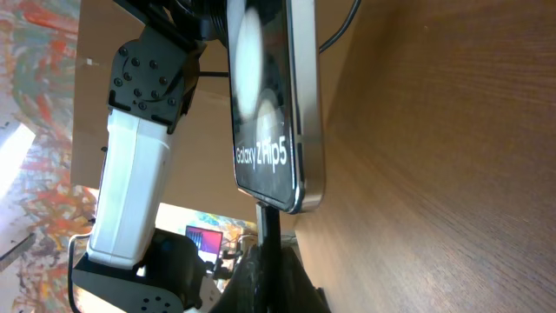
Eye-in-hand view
depth to pixel (162, 54): 224mm
greater camera distance (pixel (479, 125), pixel (433, 175)): pixel (433, 175)
lens-to-pixel (55, 296) distance: 2506mm
point-to-point distance pixel (31, 182)–pixel (162, 54): 2558mm
pixel (411, 121) depth (from camera): 451mm
lens-to-pixel (31, 182) distance: 2085mm
